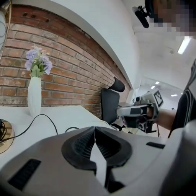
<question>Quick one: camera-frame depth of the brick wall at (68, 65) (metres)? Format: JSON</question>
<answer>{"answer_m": 0.38}</answer>
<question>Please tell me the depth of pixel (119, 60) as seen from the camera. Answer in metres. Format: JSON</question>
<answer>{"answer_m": 0.68}</answer>
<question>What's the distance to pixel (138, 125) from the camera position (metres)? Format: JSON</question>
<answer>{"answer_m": 0.18}</answer>
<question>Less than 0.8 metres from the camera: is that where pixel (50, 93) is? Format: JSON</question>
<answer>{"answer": true}</answer>
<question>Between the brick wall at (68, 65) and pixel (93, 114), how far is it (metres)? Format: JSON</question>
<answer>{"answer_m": 0.73}</answer>
